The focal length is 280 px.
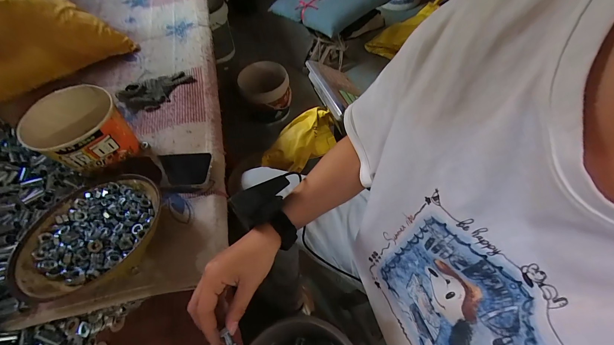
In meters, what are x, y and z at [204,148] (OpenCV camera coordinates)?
(-0.199, -0.046, 0.538)

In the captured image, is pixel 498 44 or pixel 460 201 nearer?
pixel 498 44

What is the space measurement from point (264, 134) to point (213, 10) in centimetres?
63.8

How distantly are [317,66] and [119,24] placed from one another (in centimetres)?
65.1

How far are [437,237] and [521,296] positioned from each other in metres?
0.07

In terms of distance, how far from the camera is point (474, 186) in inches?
8.25

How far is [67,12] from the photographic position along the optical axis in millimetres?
664

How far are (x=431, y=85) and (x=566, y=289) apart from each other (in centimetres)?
16.3

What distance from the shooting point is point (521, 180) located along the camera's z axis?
0.18m

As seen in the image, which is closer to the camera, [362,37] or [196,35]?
[196,35]

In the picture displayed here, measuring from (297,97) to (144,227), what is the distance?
103.8 centimetres

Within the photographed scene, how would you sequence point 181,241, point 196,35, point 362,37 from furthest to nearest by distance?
point 362,37 → point 196,35 → point 181,241

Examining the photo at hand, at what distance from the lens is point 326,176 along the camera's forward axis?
36.4 cm

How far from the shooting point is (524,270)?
20.4cm

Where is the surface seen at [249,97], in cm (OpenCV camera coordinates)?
(-21.9, -28.3, 104.8)

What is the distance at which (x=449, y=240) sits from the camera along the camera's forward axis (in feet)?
0.80

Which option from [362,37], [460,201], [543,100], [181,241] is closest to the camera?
[543,100]

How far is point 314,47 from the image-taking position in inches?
51.44

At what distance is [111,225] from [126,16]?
0.75 metres

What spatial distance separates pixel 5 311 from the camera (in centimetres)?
36.5

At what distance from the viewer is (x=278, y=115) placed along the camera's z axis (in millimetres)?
1194

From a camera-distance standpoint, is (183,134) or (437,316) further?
(183,134)

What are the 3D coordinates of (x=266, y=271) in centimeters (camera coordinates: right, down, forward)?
(-4.6, 11.1, 31.2)
